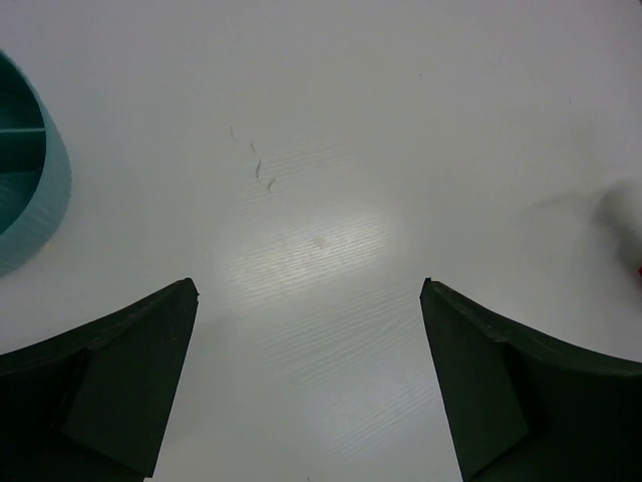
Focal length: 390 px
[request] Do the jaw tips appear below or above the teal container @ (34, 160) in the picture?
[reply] below
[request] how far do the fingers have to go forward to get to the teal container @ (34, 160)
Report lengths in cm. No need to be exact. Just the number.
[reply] 12
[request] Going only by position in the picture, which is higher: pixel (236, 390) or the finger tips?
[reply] the finger tips
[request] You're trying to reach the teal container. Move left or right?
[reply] left
